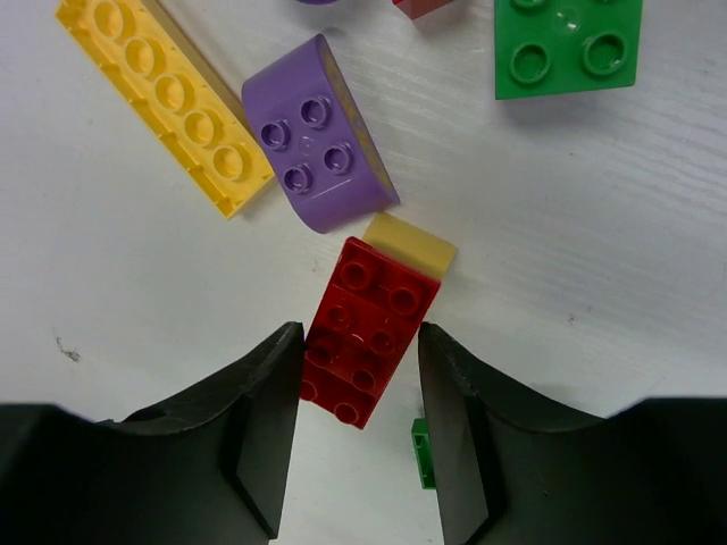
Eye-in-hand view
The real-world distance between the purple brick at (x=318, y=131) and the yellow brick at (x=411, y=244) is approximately 5 centimetres.
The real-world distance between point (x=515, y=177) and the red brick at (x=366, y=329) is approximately 7 centimetres.
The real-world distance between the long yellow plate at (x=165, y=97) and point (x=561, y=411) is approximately 16 centimetres.
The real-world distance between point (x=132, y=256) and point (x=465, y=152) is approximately 15 centimetres.
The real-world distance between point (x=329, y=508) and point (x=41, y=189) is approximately 21 centimetres.
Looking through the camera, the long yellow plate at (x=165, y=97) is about 16 centimetres away.
